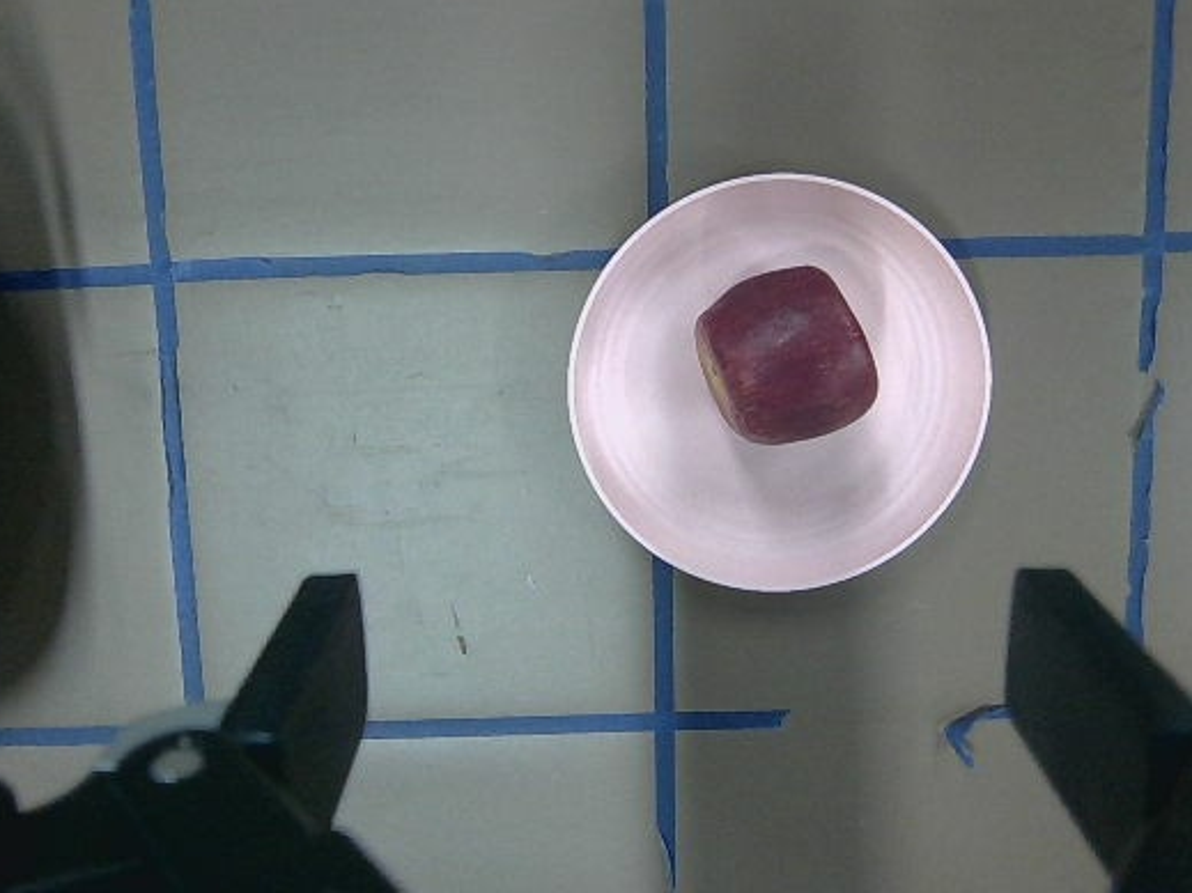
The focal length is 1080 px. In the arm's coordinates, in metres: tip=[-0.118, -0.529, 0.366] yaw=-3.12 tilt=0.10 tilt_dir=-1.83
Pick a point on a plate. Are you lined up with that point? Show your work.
Plate: at (772, 513)
Going straight down, the gripper lands at: (626, 340)
Gap right in the picture ≈ 0.071 m
Gap up in the picture ≈ -0.087 m
Picture right, in the arm's axes = (cos(yaw), sin(yaw)) = (cos(-3.12), sin(-3.12)) = (-1.000, -0.022)
Picture up, in the arm's axes = (-sin(yaw), cos(yaw)) = (0.022, -1.000)
Move = gap right · picture right + gap up · picture up = 0.071 · (-1.000, -0.022) + (-0.087) · (0.022, -1.000) = (-0.073, 0.085) m
Goal = tip + move = (-0.118, -0.529) + (-0.073, 0.085) = (-0.191, -0.444) m
Length of the move = √((-0.073)² + 0.085²) = 0.112 m
Lined up (within 0.02 m)? 0.112 ≥ 0.02, so no
